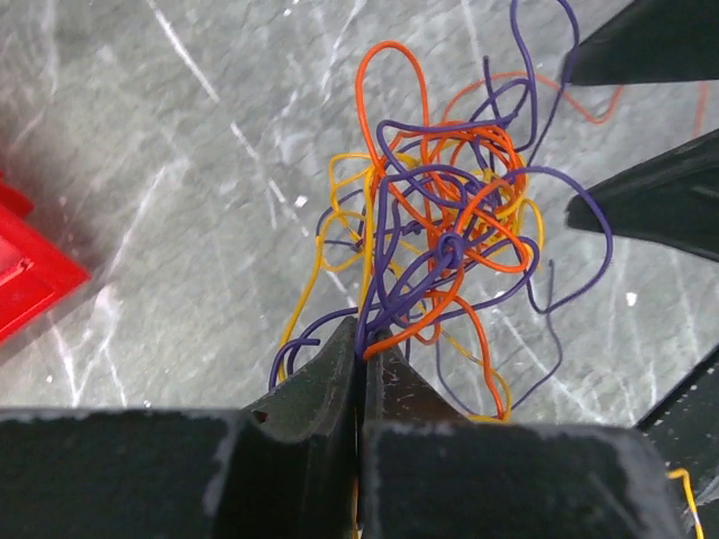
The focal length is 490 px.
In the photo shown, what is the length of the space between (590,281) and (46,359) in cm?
33.5

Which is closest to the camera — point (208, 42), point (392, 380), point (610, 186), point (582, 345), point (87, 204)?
point (392, 380)

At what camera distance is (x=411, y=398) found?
0.283 feet

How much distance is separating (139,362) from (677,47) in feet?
0.955

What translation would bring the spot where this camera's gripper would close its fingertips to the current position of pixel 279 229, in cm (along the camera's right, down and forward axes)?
(-5.0, -4.2, 14.4)

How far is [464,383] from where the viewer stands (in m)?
0.308

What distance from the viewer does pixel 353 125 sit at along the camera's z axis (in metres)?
0.310

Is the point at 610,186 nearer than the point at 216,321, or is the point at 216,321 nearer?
the point at 610,186

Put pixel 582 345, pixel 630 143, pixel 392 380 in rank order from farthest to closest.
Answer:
pixel 630 143
pixel 582 345
pixel 392 380

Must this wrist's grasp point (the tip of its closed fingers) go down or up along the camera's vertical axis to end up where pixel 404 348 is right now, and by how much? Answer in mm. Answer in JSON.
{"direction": "down", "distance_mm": 31}

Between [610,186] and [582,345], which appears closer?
[610,186]

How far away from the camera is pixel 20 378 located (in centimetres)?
25.9

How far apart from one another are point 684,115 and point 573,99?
0.338 feet

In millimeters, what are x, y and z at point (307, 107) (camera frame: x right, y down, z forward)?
(-32, -101, 305)

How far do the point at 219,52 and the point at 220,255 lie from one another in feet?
0.406

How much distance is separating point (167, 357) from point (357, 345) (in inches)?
7.51

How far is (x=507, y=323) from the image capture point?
1.042ft

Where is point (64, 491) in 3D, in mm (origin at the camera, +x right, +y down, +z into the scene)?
(-19, 14, 32)

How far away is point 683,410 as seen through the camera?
1.110ft

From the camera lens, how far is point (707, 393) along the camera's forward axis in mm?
344

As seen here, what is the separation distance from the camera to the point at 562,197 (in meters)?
0.336

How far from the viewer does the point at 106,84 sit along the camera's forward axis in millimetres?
282

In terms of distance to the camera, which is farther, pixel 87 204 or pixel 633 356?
pixel 633 356

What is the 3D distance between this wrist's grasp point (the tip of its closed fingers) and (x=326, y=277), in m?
0.149

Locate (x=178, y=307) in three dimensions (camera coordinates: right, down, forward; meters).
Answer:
(-0.101, 0.021, 0.278)

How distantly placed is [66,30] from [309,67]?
13.6cm

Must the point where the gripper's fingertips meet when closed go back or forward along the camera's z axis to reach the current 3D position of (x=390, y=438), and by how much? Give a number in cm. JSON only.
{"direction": "back", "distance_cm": 11.6}
